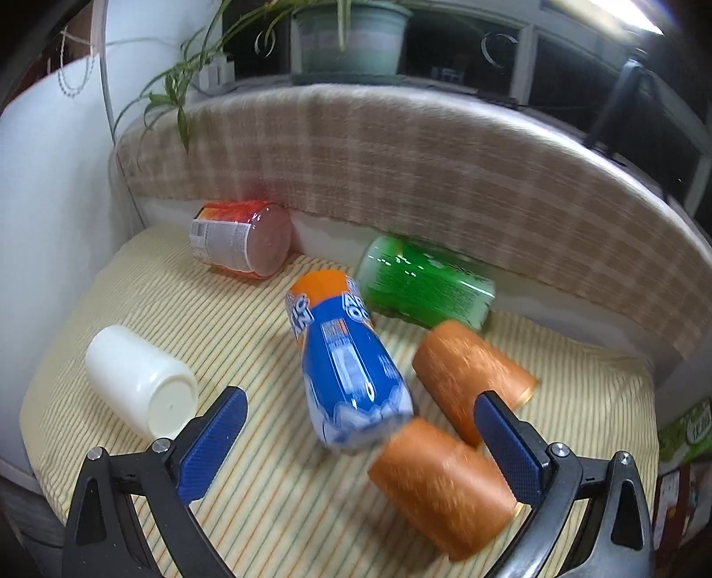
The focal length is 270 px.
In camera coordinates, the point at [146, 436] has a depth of 5 inches.
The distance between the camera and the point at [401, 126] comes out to 7 inches.
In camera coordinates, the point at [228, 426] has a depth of 3 inches.
